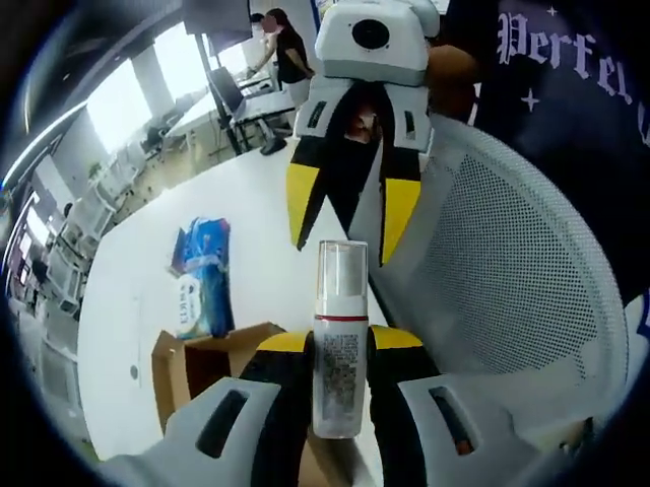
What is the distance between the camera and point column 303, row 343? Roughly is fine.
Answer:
About 9 centimetres
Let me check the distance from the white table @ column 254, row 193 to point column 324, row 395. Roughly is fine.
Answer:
About 55 centimetres
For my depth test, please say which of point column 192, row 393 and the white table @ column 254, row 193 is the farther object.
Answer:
The white table @ column 254, row 193
